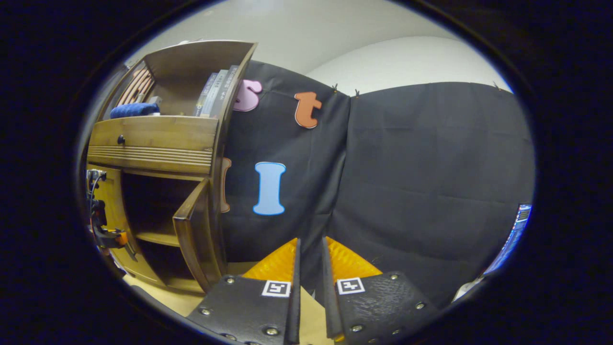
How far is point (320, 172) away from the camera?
866 mm

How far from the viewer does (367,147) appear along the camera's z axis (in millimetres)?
812

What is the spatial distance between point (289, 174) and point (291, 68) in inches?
79.13

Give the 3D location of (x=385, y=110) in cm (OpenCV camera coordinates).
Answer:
(46.2, -43.4, 73.1)

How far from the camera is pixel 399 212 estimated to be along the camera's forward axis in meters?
0.60

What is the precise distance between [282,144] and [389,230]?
28.56 inches

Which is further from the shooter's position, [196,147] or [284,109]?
[284,109]

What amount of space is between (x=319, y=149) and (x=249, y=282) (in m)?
0.85

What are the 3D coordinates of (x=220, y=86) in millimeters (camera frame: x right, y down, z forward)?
(-282, -331, 357)

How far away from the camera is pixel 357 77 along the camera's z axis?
1014 millimetres

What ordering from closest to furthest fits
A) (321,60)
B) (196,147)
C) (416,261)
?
(196,147), (416,261), (321,60)

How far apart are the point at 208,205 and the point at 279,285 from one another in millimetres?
336

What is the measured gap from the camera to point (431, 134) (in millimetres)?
510

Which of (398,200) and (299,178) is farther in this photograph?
(299,178)

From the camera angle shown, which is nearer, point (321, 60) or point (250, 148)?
point (250, 148)

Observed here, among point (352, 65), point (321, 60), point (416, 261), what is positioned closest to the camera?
point (416, 261)

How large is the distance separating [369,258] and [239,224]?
702 mm

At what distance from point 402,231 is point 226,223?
0.83 metres

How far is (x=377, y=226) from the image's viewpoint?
674 mm

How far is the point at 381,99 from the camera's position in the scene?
0.75 meters

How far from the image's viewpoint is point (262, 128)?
70.1 cm

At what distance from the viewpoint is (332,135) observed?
0.91m

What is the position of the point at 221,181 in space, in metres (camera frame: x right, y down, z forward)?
(-0.379, 0.027, 0.601)
